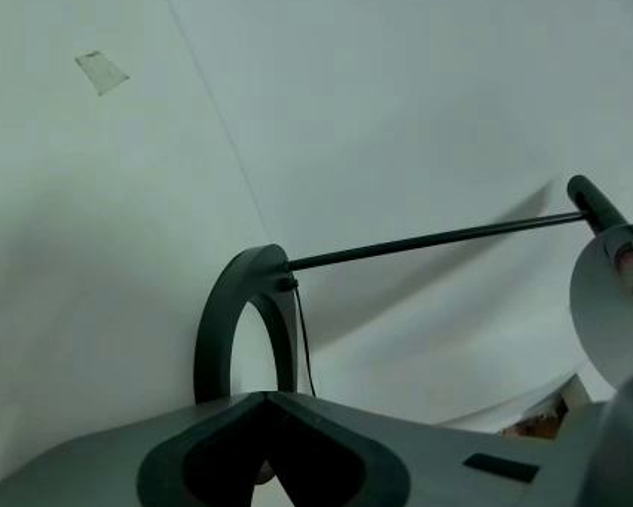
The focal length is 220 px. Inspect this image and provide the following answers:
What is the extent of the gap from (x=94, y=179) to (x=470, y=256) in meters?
0.411

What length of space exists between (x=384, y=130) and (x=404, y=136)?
0.081 ft

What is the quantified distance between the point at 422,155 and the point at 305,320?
0.928 ft

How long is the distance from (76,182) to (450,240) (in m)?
0.262

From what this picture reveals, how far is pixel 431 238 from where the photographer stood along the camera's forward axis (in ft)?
0.695

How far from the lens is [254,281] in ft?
0.478

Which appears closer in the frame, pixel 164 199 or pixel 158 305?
pixel 158 305

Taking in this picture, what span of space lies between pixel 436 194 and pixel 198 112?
272mm

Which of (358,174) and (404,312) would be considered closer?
(358,174)

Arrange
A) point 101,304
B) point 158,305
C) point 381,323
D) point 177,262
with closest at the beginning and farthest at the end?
point 101,304, point 158,305, point 177,262, point 381,323

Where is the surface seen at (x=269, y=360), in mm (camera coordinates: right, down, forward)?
(-39, 94, 180)

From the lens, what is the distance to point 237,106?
202mm

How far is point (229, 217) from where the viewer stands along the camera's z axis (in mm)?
172

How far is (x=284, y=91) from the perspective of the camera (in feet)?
0.662

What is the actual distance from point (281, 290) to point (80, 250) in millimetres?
157

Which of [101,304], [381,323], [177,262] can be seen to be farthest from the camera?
[381,323]

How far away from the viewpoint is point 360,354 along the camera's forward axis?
0.416 m

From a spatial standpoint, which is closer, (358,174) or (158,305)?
(158,305)

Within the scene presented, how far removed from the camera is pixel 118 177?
2.65 inches

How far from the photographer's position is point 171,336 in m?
0.077

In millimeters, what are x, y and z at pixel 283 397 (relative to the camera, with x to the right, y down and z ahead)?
(-12, 63, 85)

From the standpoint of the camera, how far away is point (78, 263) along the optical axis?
4.4cm

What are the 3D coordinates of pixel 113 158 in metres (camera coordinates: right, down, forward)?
(-0.080, -0.043, 0.066)
